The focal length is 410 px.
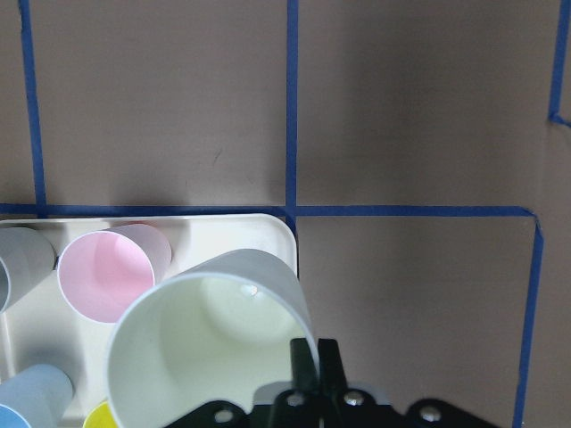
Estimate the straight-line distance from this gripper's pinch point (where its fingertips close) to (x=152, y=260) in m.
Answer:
0.206

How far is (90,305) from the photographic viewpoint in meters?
0.338

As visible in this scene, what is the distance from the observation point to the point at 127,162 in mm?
392

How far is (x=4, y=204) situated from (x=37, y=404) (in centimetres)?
18.8

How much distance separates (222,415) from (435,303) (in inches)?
13.86

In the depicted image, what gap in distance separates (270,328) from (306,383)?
9.7cm

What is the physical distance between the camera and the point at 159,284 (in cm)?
15.5

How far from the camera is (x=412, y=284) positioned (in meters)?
0.410

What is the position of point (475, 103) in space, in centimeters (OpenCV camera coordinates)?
(17.2, -10.3, 38.0)

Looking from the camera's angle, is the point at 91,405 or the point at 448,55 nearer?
the point at 448,55

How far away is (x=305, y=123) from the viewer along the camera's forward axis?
0.385m

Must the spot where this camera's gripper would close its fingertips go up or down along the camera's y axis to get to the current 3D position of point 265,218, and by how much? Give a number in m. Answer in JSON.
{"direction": "up", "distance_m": 0.055}

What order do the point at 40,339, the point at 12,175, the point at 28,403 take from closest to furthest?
the point at 28,403 < the point at 12,175 < the point at 40,339

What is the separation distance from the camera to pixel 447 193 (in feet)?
1.292

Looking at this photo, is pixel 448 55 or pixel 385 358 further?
pixel 385 358

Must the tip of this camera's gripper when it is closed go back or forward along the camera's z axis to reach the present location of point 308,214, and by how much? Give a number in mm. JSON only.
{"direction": "forward", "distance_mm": 239}

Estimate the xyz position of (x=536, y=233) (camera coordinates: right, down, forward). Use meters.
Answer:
(0.241, 0.017, 0.400)

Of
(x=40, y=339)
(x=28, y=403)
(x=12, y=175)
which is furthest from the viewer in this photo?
(x=40, y=339)

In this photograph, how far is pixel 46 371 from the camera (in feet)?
1.346

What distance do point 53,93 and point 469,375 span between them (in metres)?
0.493

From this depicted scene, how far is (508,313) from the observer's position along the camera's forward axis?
0.414 metres

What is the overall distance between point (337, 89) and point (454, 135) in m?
0.117

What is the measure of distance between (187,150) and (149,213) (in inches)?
2.85

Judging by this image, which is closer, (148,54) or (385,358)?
(148,54)

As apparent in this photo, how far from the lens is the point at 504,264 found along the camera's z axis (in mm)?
405

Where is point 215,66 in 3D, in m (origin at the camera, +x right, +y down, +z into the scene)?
(-0.066, -0.136, 0.376)

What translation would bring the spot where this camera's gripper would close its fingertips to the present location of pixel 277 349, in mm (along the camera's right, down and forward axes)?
(-18, 12, 56)
